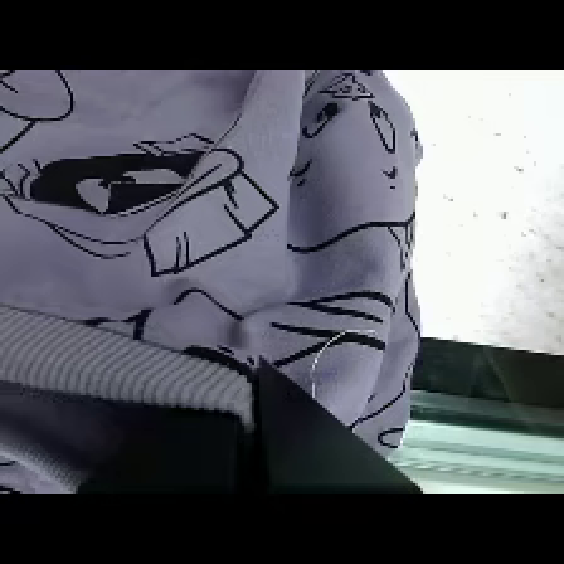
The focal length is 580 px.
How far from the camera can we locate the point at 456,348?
0.393 metres

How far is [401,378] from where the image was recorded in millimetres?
376

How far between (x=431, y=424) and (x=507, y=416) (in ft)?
0.174

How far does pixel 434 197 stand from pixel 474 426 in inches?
6.67

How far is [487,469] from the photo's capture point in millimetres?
427

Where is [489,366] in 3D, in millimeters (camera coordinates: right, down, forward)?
(169, 37, 397)

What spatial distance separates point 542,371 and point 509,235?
102 mm

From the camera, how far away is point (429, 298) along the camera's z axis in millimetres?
382

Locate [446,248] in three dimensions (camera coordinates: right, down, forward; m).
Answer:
(0.130, -0.041, 0.371)

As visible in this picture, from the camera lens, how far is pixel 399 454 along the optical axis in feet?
1.384

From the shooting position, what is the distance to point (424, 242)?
1.210ft

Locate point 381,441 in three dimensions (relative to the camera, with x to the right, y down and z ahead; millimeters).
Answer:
(89, 85, 376)

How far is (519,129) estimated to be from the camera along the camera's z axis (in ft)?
1.136

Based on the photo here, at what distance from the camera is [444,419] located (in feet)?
1.350

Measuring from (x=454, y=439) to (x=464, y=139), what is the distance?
0.685 ft

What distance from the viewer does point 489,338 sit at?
1.282 ft

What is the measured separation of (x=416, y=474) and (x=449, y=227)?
18.5 cm

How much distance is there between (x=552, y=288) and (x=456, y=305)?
62 mm
